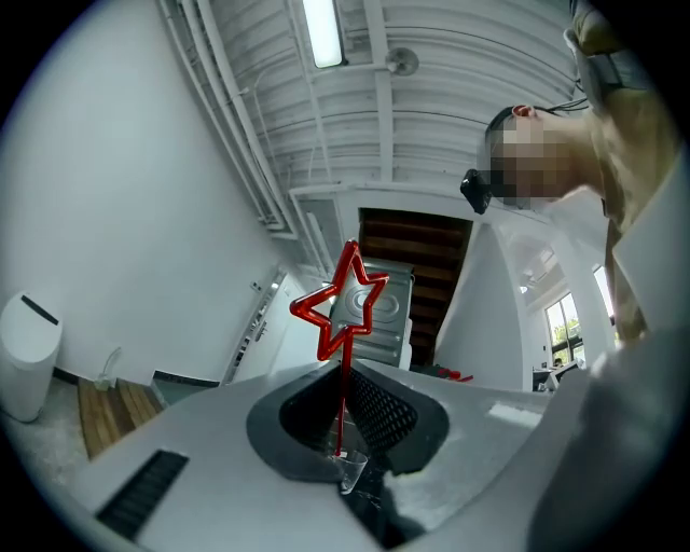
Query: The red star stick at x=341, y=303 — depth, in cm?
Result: 108.3 cm
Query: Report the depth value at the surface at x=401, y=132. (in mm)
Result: 1111 mm
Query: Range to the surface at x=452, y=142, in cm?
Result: 102.6 cm
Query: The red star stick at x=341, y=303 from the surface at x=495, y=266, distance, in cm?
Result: 141.9 cm
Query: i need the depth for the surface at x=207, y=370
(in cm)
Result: 147.8 cm
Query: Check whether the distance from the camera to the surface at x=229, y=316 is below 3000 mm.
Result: Yes
